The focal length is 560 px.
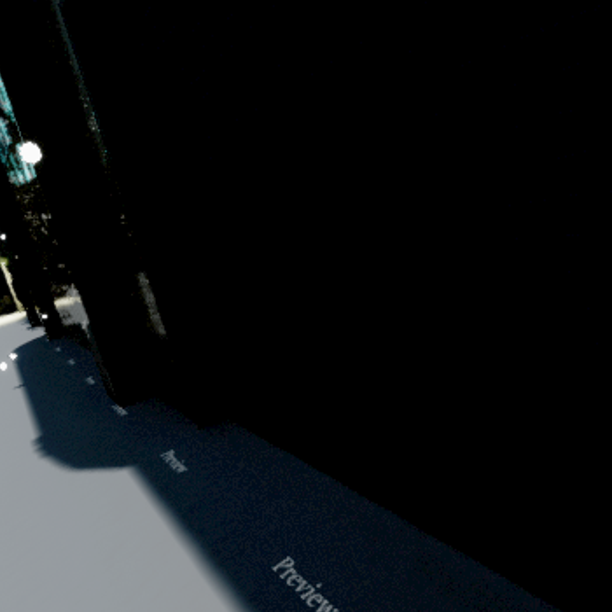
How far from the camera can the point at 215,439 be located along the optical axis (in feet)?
18.7

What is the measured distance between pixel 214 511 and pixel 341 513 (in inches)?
42.4

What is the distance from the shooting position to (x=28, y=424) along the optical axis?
8132mm

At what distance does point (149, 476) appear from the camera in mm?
5237

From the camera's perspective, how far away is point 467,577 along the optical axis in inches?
119

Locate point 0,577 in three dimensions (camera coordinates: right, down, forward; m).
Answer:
(-2.39, 2.13, 4.13)

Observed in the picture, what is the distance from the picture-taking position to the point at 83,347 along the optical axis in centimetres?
1357

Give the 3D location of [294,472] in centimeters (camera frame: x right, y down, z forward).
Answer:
(-11, 141, 462)

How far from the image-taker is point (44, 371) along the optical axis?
1180cm

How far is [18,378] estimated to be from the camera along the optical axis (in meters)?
11.8

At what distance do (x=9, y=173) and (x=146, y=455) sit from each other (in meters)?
12.2

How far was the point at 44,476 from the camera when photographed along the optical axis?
5938 mm

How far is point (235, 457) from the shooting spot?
5.19m

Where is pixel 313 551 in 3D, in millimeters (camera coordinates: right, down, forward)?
(39, 1585, 3523)
